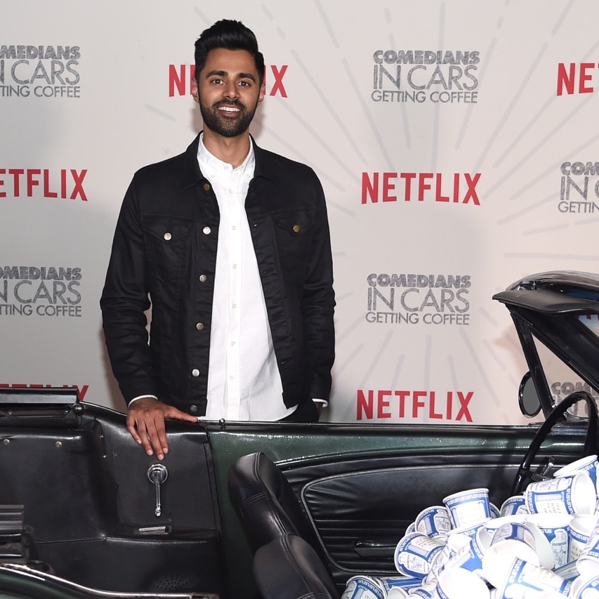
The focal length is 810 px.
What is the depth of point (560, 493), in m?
1.42
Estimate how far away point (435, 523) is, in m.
1.61
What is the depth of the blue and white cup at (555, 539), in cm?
137.4
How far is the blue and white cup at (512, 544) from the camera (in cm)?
128.7
